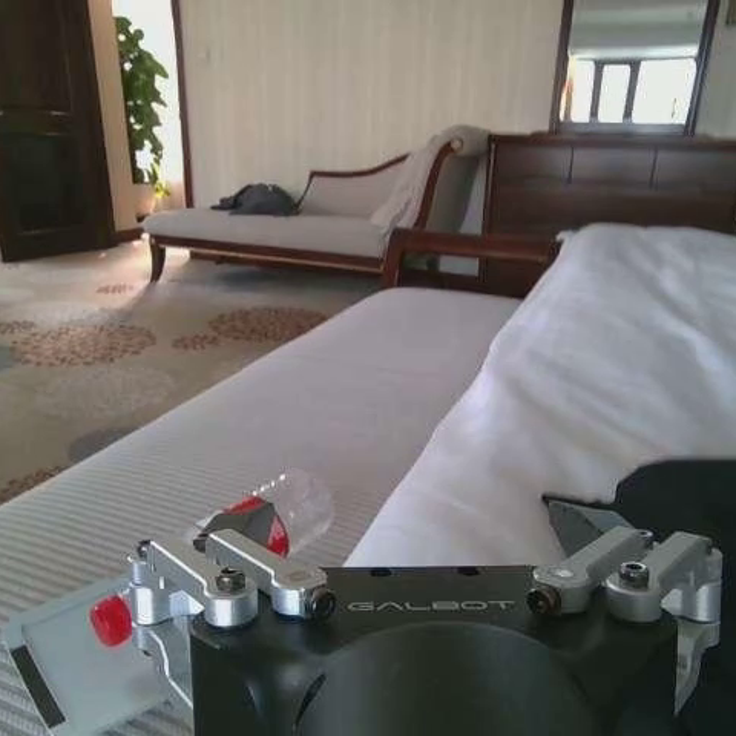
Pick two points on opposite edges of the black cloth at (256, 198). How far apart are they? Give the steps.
Physical span: about 43.2 cm
Edges: (226, 197), (293, 200)
Span in pixels = sqrt((293 - 226)^2 + (200 - 197)^2) = 67 px
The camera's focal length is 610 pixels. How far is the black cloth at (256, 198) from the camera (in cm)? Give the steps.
Distance = focal length * physical span / span in pixels = 610 * 43.2 / 67 = 393.3 cm
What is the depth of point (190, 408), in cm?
86.5
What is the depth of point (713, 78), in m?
2.919
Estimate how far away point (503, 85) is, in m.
3.261
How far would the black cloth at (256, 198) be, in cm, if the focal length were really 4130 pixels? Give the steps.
Distance = focal length * physical span / span in pixels = 4130 * 43.2 / 67 = 2662.9 cm
